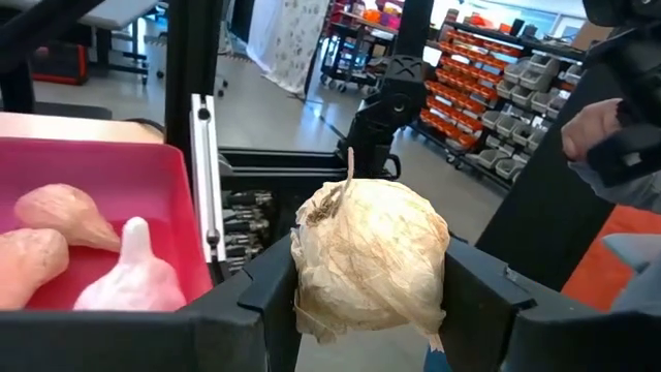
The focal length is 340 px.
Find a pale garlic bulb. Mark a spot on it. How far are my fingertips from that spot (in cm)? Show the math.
Where the fingertips would meet: pixel (364, 247), depth: about 11.0 cm
Pale garlic bulb: pixel (373, 257), depth: about 8.0 cm
Ahead = object depth - fingertip depth = 8.0 - 11.0 = -3.0 cm
Right of the fingertips: about -0.1 cm
Down from the fingertips: about -0.3 cm
Straight-line distance = sqrt(ahead^2 + right^2 + down^2) = sqrt((-3.0)^2 + (-0.1)^2 + (-0.3)^2) = 3.0 cm
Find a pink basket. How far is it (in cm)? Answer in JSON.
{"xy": [103, 177], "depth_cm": 26.6}
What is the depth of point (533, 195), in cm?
159.5
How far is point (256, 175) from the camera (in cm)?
39.3
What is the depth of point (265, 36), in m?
4.520
